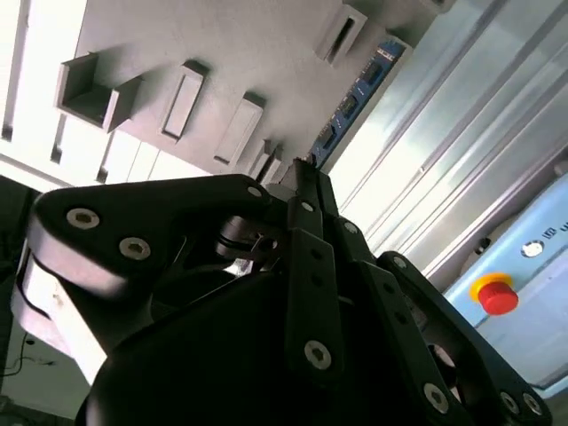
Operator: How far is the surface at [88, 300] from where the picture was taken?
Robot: around 7.3 centimeters
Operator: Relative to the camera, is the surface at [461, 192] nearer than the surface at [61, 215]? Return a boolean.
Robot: false
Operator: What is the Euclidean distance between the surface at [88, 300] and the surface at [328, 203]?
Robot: around 9.4 centimeters
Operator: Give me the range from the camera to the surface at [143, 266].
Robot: around 7.2 centimeters
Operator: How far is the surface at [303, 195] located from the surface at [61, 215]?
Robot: around 8.0 centimeters
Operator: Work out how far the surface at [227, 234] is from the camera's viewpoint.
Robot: around 11.3 centimeters
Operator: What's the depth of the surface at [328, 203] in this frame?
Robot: around 14.2 centimeters
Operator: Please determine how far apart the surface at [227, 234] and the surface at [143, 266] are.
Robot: around 4.2 centimeters
